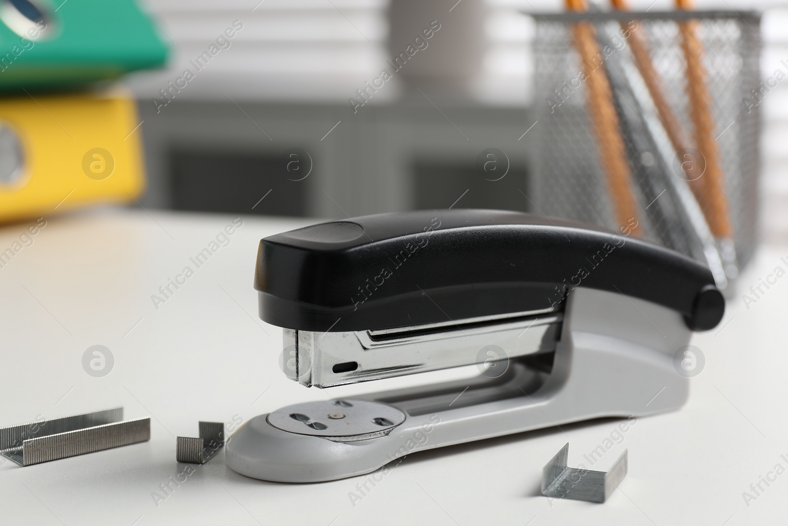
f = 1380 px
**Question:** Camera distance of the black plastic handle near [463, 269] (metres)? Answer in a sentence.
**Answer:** The black plastic handle near [463, 269] appears at a camera distance of 0.330 m.

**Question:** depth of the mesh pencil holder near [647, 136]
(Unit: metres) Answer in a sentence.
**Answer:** The z-distance from the camera to the mesh pencil holder near [647, 136] is 0.506 m.

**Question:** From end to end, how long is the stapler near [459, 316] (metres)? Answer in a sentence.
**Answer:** Taking its longest dimension, the stapler near [459, 316] measures about 0.123 m.

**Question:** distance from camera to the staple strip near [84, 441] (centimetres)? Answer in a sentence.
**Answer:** From the viewpoint of this photo, the staple strip near [84, 441] is 33.2 cm away.

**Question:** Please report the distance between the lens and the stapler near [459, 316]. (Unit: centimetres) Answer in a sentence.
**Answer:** The depth of the stapler near [459, 316] is 33.5 cm.

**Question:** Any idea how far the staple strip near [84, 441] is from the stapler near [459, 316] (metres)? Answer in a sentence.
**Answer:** The estimated distance from the stapler near [459, 316] to the staple strip near [84, 441] is 0.095 m.

